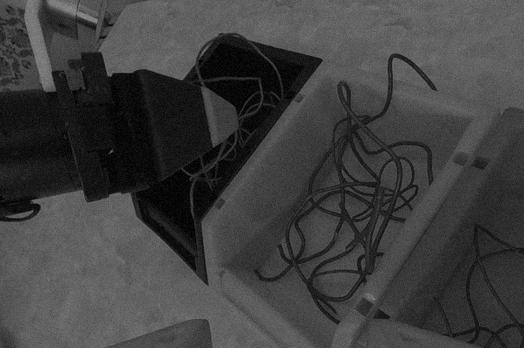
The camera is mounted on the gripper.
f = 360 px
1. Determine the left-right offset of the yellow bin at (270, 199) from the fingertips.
12 millimetres to the left
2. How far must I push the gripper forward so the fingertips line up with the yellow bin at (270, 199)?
158 millimetres
